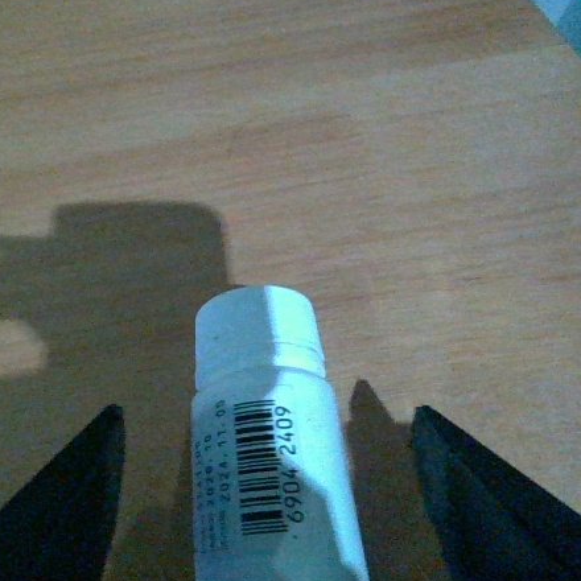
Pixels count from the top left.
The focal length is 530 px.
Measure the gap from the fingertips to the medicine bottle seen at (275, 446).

Roughly 0.3 in.

